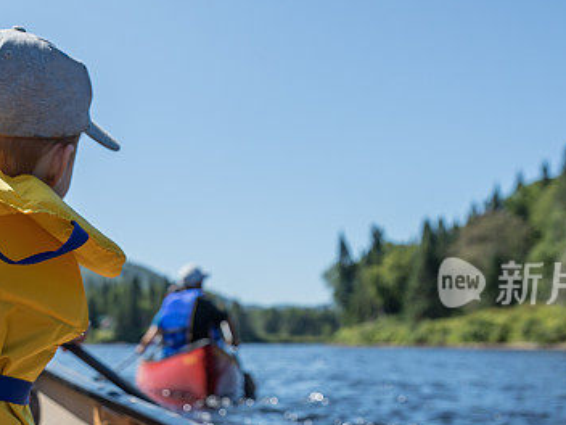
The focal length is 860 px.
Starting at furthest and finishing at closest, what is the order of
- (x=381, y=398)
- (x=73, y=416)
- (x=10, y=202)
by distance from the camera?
1. (x=381, y=398)
2. (x=73, y=416)
3. (x=10, y=202)

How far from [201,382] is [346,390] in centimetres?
609

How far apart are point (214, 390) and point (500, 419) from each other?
12.4 ft

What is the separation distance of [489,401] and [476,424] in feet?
13.0

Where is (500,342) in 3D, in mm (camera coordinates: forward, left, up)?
(60751, -14623, -8914)

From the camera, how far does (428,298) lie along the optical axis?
8057cm

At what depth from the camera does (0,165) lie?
1.40 metres

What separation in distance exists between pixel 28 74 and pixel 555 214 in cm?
8175

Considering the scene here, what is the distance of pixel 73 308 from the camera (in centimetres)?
141

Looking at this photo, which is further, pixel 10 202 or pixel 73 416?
pixel 73 416

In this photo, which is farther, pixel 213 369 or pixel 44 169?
pixel 213 369

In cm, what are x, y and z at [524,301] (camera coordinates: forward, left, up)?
(6792, -1800, -687)

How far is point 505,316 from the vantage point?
2496 inches

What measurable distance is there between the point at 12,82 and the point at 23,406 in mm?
553

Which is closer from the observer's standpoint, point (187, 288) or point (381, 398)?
point (187, 288)

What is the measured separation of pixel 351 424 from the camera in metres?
10.4

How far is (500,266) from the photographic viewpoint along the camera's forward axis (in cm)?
7795

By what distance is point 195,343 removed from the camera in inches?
455

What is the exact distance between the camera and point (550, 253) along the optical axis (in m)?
75.1

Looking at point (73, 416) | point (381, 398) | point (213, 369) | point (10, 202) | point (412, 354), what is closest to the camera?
point (10, 202)

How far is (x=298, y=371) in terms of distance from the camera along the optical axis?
2662 centimetres

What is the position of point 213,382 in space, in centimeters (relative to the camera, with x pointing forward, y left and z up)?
(1131, 93, -227)

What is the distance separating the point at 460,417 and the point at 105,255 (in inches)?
437
